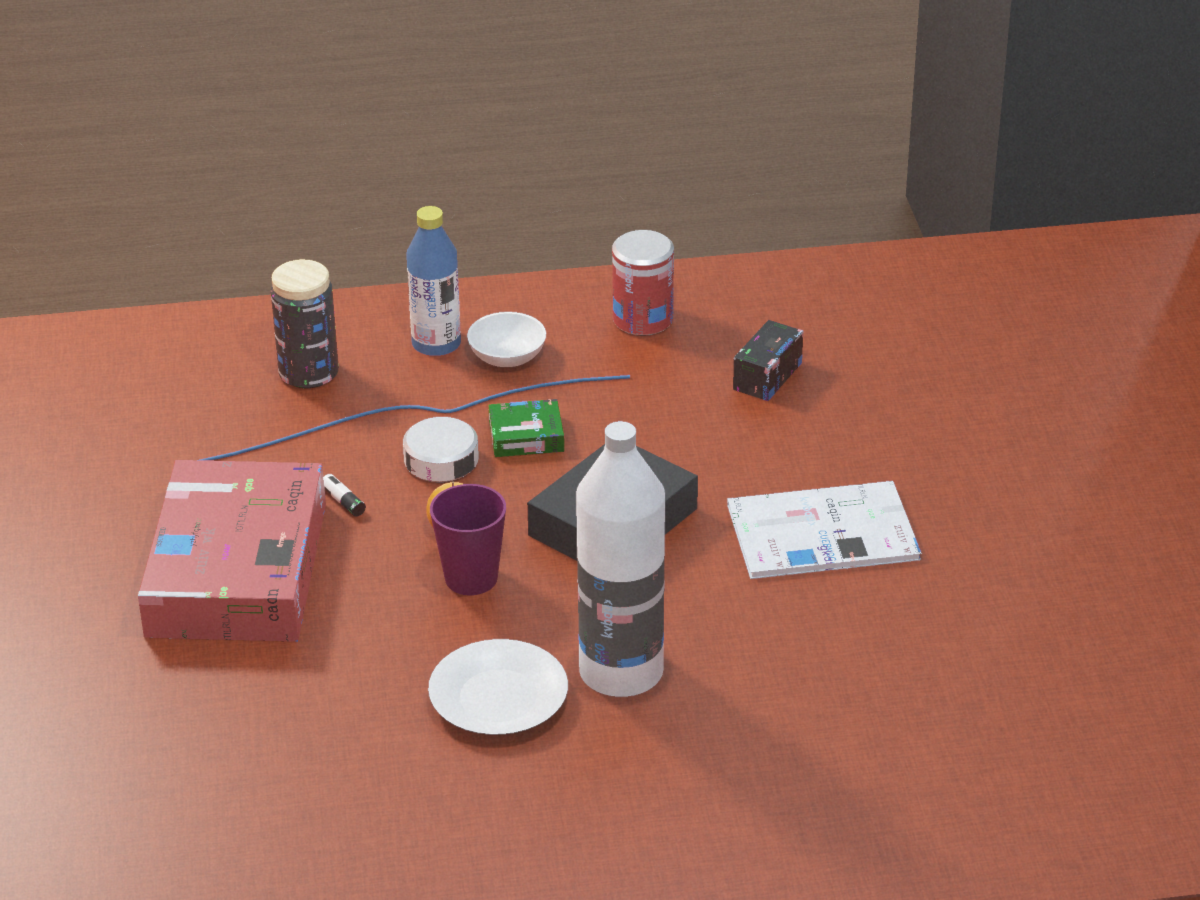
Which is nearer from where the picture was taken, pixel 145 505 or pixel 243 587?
pixel 243 587

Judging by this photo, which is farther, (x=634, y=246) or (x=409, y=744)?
(x=634, y=246)

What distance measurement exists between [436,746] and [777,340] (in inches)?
29.08

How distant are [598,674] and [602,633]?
0.059 m

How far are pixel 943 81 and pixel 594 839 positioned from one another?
2122 mm

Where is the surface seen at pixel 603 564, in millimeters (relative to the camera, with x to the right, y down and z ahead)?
(3, 114, 2752)

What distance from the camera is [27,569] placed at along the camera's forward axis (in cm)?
302.4

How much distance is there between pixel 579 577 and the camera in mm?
2797

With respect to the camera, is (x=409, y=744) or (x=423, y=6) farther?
(x=423, y=6)

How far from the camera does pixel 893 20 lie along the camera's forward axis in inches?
210.23

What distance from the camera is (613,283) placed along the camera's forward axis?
3.345 metres

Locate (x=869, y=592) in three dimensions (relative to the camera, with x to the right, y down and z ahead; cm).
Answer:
(29.0, 15.3, 298.3)

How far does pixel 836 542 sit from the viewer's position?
3035 millimetres

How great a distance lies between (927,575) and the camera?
3.005 metres

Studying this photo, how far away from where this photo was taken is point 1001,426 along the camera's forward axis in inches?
126.56

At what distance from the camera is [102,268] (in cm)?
468.4

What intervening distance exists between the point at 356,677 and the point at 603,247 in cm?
194.8
